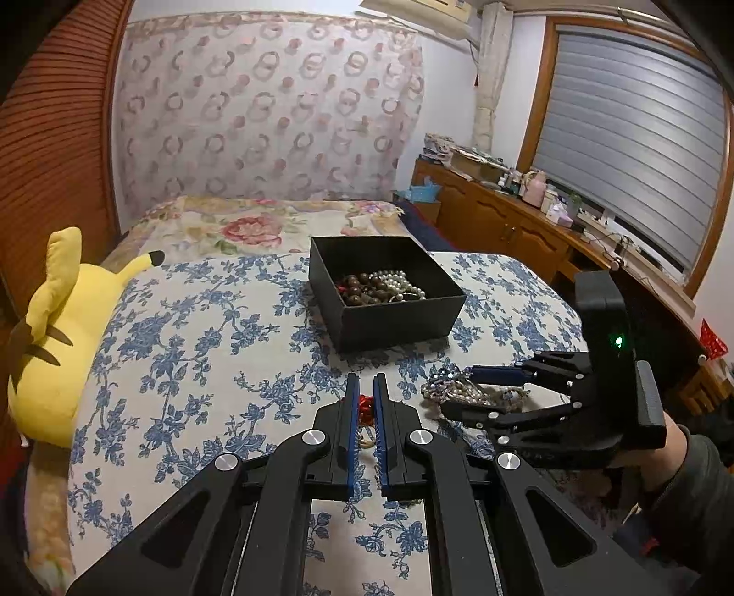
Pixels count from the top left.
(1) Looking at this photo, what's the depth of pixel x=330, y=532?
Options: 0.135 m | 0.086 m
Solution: 0.135 m
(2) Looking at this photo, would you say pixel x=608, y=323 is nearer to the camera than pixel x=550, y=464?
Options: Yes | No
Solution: Yes
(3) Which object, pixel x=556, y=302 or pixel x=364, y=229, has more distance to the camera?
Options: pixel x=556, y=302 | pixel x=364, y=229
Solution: pixel x=364, y=229
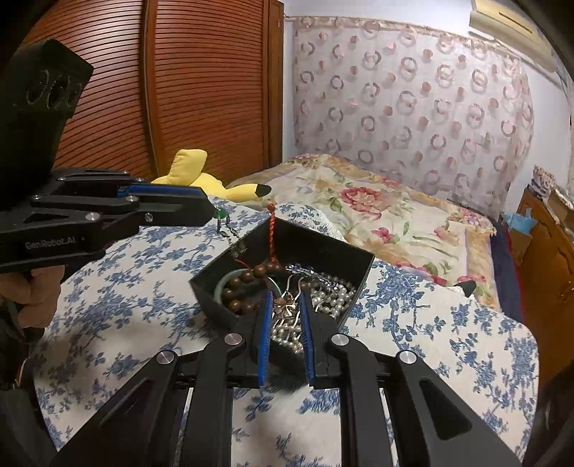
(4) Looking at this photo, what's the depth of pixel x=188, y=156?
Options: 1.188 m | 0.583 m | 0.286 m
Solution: 0.583 m
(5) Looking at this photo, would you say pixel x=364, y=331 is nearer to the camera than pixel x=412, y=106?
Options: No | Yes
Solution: Yes
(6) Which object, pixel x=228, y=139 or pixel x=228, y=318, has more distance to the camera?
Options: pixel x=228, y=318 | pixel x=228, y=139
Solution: pixel x=228, y=139
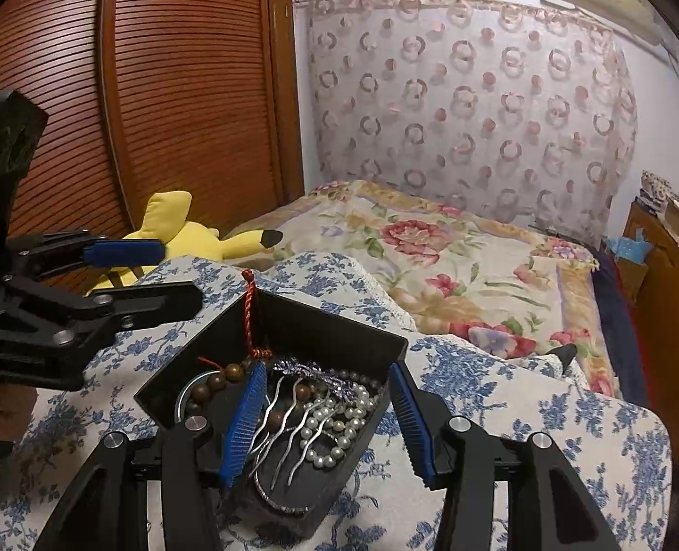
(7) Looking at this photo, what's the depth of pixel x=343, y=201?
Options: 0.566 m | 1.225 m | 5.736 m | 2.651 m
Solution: 1.225 m
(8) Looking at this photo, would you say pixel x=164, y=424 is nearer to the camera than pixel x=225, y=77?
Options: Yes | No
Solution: Yes
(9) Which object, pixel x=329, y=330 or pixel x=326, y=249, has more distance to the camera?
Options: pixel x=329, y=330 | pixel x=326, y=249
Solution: pixel x=326, y=249
